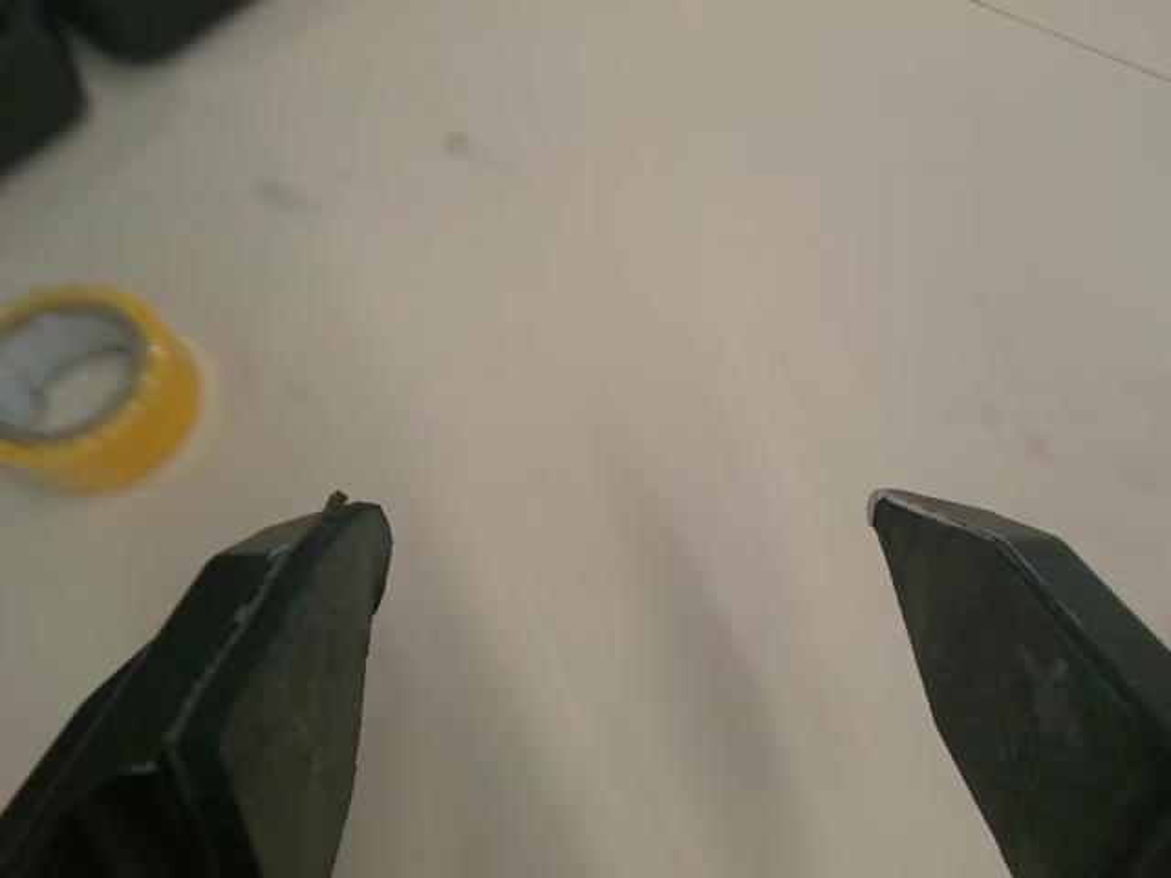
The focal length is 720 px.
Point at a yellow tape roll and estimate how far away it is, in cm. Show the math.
Position in the image: (55, 330)
Edge pixels: (100, 288), (100, 489)
Size in pixels = 489 − 288 = 201 px
Real size ≈ 5.1 cm
Distance from the camera = focal length × real size ÷ size in pixels = 720 × 5.1 ÷ 201 = 18.3 cm
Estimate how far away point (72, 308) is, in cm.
18.0
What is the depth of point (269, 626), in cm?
6.2
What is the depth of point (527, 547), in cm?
16.7
